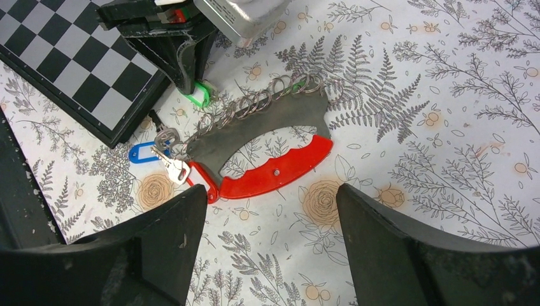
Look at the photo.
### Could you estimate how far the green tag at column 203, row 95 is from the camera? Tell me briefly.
Around 286 millimeters.

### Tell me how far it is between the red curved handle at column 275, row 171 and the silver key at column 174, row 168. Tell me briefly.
Just about 104 millimeters.

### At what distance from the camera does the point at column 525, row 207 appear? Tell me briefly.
Depth: 220 millimeters.

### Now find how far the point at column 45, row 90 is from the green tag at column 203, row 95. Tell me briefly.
Best guess: 192 millimeters.

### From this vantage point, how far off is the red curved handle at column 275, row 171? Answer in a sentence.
It's about 264 millimeters away.

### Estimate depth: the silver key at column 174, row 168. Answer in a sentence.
I'd say 281 millimeters.

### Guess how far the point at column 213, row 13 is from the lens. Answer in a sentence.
The camera is 151 millimeters from the point at column 213, row 13.

